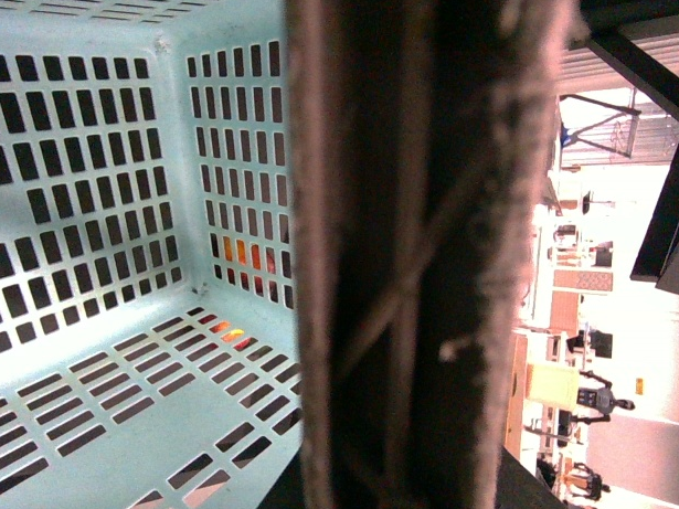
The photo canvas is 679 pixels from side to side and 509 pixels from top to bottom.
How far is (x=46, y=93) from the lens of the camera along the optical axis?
0.814ft

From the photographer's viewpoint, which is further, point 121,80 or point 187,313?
point 187,313

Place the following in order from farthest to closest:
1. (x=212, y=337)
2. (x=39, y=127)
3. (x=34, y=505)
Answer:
(x=212, y=337), (x=39, y=127), (x=34, y=505)

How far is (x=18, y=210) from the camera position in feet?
0.828

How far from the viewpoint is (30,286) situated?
26.7cm

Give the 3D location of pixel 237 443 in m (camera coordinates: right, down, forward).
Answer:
(-0.056, 0.104, 0.240)

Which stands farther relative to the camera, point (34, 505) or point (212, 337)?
point (212, 337)

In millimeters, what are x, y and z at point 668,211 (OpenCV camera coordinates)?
(416, -54, 551)

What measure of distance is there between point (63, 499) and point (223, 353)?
0.387 feet

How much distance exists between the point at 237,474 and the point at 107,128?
0.221 metres

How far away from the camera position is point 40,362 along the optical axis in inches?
11.04

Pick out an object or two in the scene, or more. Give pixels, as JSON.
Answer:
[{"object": "grey-brown ribbed handle", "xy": [410, 258]}]

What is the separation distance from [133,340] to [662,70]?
2.470 ft

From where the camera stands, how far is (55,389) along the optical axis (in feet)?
0.885

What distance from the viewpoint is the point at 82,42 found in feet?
0.830

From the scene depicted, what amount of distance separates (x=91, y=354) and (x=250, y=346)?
10.7 cm

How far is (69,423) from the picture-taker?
248 mm

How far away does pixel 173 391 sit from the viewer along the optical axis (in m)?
0.271
